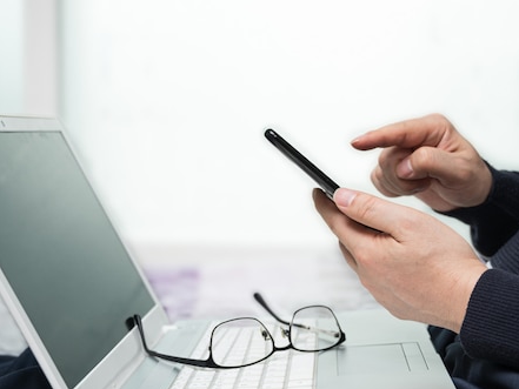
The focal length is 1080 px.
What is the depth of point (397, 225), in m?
0.71
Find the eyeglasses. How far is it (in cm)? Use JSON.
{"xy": [260, 337], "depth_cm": 82.5}
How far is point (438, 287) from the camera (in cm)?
71.4
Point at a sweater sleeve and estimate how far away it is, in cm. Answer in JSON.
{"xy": [504, 209], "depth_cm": 90.9}
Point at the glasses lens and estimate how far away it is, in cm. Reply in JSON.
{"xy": [240, 342], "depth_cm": 82.4}
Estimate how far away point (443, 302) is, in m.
0.71
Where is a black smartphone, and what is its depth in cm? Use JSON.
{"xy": [303, 162], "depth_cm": 72.6}
